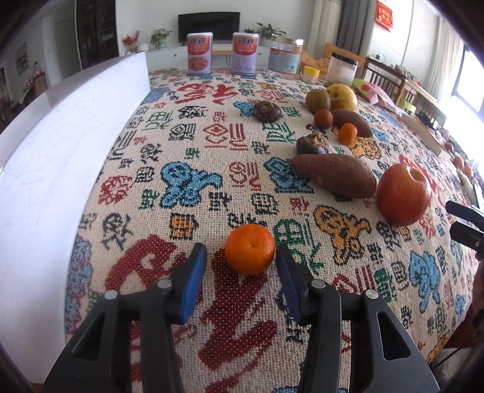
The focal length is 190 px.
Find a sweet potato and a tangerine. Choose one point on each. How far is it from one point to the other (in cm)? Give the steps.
Sweet potato: pixel (343, 175), depth: about 14.8 cm
Tangerine: pixel (249, 245), depth: about 10.6 cm
Gap in the image plane: about 10.0 cm
Depth gap = 14.8 - 10.6 = 4.2 cm
Distance = sqrt(gap in the image plane^2 + depth gap^2) = sqrt(10.0^2 + 4.2^2) = 10.8 cm
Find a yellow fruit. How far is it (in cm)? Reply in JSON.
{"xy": [343, 99], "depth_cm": 25.6}
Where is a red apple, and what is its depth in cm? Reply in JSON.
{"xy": [397, 201], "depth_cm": 13.1}
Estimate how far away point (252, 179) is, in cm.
17.5
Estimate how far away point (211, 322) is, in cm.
9.9
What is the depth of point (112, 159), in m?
0.184
